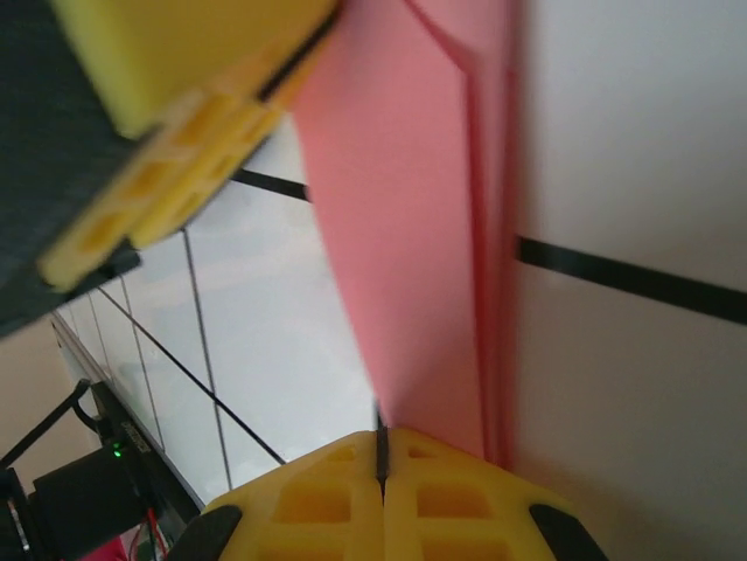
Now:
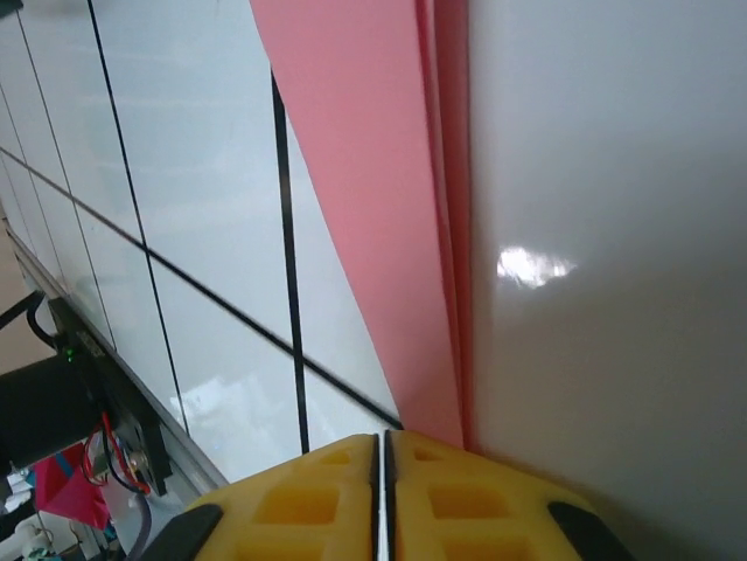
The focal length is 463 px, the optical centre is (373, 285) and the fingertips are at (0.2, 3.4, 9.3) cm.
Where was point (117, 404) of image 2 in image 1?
[162, 501]
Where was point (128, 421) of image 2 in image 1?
[173, 517]
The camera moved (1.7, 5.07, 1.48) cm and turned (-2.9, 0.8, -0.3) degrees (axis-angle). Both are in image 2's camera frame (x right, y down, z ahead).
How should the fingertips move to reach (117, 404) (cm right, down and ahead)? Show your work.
In image 1: (162, 501)
Lens distortion: small
Without the rotation = (162, 501) rotated by (2.9, -0.8, 0.3) degrees = (158, 473)
Parallax in y = 473 - 404 = 69 px
Pixels from centre = 473 - 285 = 188 px
Depth = (focal length * move down - pixels from centre * move ahead) / parallax = (463 * 5.07 - 188 * 1.48) / 69 = (2347.41 - 278.24) / 69 = 2069.17 / 69 = 30.0 cm
Right of the camera: about -16.8 cm
Down from the camera: about 7.8 cm
Offset = (right, down, depth) - fingertips = (-16.8, 7.8, 30.0) - (0.2, 3.4, 9.3) = (-17.0, 4.4, 20.7) cm
Between the fingers? no
